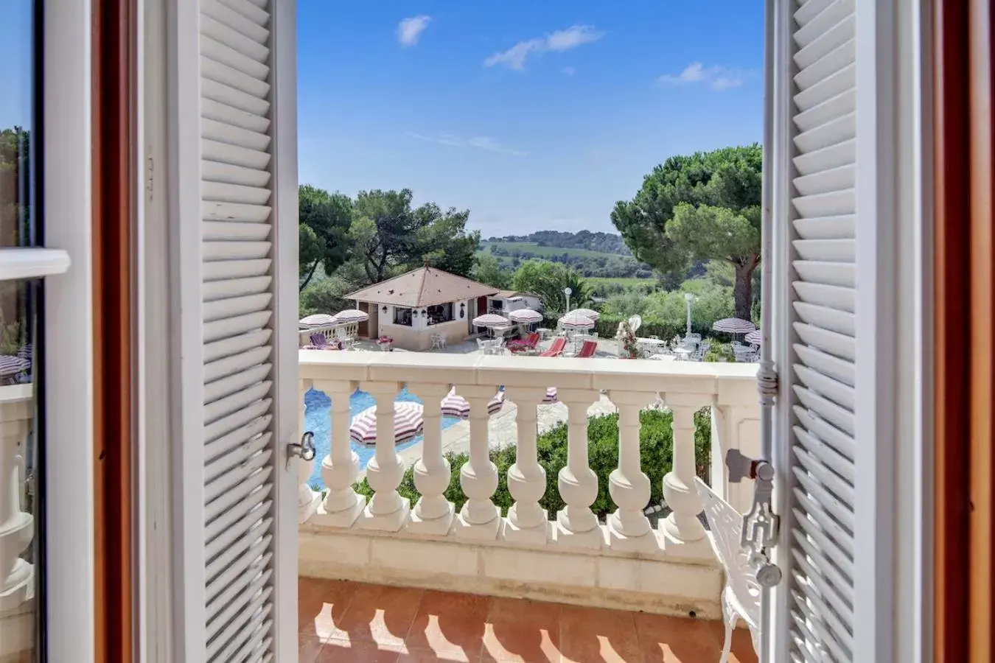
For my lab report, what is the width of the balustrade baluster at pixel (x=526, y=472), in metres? ~0.150 metres.
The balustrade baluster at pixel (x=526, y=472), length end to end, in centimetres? ~64.9 centimetres.
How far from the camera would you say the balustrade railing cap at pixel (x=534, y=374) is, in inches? ~91.4 inches.
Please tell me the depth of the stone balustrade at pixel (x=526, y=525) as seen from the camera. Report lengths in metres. ~2.480 metres.
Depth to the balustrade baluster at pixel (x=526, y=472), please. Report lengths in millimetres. ~2496 millimetres.
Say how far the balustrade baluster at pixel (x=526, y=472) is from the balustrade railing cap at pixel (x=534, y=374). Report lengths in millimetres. ~460 millimetres.
